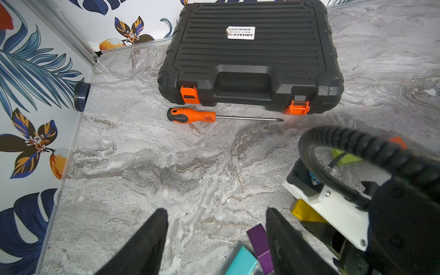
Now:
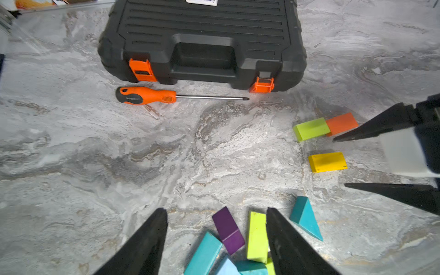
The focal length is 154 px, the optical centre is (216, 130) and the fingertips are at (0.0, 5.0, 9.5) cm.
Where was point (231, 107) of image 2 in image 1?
[265, 127]
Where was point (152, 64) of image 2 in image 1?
[198, 90]
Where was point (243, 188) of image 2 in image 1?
[278, 207]
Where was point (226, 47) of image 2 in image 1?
[263, 74]
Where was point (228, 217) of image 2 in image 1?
[263, 234]
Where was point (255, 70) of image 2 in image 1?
[290, 94]
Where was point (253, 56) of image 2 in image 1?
[288, 82]
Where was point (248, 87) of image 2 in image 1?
[283, 109]
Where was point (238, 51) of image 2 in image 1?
[274, 77]
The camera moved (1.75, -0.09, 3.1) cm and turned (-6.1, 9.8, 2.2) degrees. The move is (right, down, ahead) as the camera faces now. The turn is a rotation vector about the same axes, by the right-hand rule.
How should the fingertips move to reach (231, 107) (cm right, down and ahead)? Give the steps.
Match in image 1: (265, 127)
Lens distortion: small
Without the rotation = (265, 127) rotated by (6.1, -9.8, -2.2) degrees = (237, 110)
Parallax in x = 237 − 231 = 6 px, too small to triangulate
Depth ≈ 31.8 cm
Right of the camera ≈ 3.0 cm
Down from the camera ≈ -4.4 cm
Offset = (right, down, depth) − fingertips = (3.0, -4.4, 31.8) − (0.0, 5.0, 9.5) = (3.0, -9.4, 22.3) cm
Between the fingers? no
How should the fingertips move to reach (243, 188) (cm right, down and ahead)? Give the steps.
Match in image 1: (278, 207)
Lens distortion: small
Without the rotation = (278, 207) rotated by (6.1, -9.8, -2.2) degrees = (249, 182)
Parallax in x = 249 − 243 = 6 px, too small to triangulate
Depth ≈ 27.0 cm
Right of the camera ≈ 4.7 cm
Down from the camera ≈ 9.6 cm
Offset = (right, down, depth) − fingertips = (4.7, 9.6, 27.0) − (0.0, 5.0, 9.5) = (4.7, 4.6, 17.5) cm
Between the fingers? no
